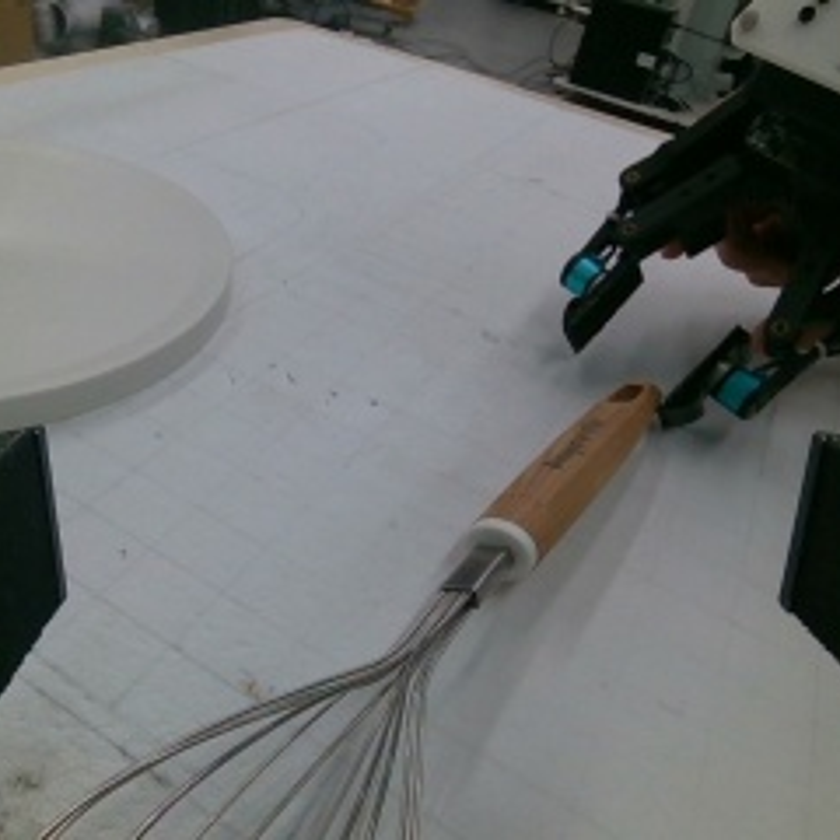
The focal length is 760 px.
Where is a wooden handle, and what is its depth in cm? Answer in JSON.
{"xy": [533, 512], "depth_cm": 20.9}
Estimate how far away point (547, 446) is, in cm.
26.4
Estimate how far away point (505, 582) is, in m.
0.209
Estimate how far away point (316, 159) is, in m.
0.442
